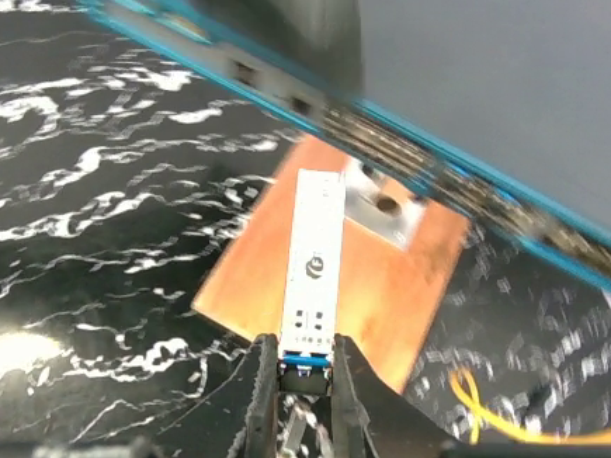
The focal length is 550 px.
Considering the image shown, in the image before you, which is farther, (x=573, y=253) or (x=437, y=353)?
(x=437, y=353)

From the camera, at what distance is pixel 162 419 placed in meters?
0.485

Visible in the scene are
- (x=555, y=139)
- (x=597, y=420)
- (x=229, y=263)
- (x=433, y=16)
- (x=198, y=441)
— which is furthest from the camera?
(x=597, y=420)

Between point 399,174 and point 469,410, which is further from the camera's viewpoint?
point 469,410

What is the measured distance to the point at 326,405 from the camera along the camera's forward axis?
526mm

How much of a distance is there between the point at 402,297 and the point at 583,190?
31.4 centimetres

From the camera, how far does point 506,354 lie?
1.983ft

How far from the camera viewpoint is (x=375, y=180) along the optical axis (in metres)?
0.609

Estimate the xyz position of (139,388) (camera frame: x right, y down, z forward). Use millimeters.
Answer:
(-151, 145, 492)

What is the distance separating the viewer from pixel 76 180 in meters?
0.565

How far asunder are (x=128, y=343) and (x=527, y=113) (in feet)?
1.278

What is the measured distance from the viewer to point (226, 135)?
634 mm

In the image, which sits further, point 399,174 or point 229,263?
point 229,263

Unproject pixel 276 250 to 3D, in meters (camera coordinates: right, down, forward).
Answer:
(-0.031, 0.023, 0.574)

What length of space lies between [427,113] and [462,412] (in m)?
0.385

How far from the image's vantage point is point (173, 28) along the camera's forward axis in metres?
0.298

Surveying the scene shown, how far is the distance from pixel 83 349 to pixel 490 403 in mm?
417

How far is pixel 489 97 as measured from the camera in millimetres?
306

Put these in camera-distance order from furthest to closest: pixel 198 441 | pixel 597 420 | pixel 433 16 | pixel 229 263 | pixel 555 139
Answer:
pixel 597 420, pixel 229 263, pixel 433 16, pixel 555 139, pixel 198 441

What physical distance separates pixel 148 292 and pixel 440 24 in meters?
0.359

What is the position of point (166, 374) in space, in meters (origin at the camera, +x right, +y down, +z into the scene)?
(-0.129, 0.135, 0.503)

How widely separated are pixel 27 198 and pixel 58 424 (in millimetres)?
222

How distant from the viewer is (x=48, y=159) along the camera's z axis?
1.858ft
